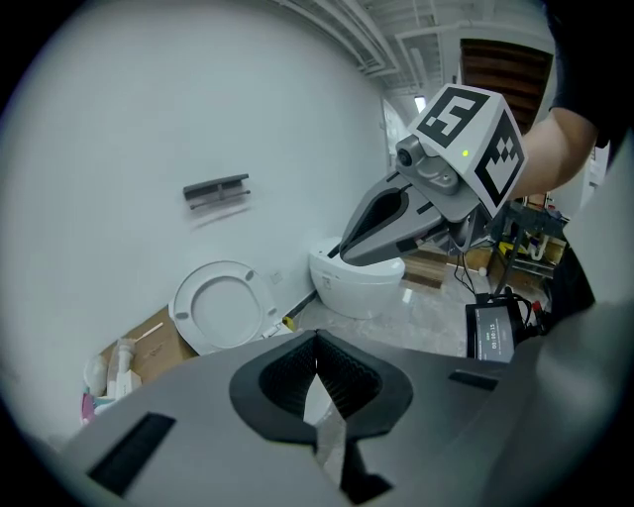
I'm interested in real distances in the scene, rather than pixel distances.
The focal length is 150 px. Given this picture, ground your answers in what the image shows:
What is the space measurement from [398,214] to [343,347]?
11.5cm

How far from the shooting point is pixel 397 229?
117mm

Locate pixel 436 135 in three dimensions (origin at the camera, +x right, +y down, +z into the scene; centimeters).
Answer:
(9.0, -9.0, 7.7)

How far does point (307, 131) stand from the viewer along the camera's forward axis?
91.0 cm

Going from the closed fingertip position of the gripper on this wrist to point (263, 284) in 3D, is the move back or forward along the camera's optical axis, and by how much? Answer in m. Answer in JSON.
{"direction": "forward", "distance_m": 0.476}

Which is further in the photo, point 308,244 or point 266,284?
point 308,244

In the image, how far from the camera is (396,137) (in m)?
2.496

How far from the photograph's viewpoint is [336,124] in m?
1.112

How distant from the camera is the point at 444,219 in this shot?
9.2cm

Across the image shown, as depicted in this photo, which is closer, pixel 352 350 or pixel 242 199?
pixel 352 350

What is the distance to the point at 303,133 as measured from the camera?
88.9cm

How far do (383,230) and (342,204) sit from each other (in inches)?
54.68

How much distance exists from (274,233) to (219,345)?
0.673 metres

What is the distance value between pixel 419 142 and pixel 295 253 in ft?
3.378

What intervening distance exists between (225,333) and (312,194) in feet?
3.372

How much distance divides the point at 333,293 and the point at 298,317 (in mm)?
400

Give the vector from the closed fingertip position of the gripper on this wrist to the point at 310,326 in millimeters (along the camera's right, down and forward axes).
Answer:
(-55, 516, 1012)

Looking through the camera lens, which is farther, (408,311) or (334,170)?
(334,170)

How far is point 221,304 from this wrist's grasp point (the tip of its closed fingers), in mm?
552

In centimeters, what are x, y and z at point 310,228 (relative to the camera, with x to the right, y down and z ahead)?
(-4.7, -20.6, 115.4)

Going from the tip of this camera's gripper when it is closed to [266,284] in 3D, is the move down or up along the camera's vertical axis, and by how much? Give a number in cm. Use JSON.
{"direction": "down", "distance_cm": 14.6}

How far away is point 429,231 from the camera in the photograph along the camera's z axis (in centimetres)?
10.8

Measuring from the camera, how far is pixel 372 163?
1809 mm

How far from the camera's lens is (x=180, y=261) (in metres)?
0.544

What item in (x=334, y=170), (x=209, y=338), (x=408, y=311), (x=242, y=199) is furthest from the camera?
(x=334, y=170)

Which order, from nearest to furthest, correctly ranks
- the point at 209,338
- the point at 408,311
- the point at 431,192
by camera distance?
the point at 431,192
the point at 209,338
the point at 408,311

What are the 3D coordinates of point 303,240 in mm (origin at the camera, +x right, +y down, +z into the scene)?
(-98, -109, 1123)
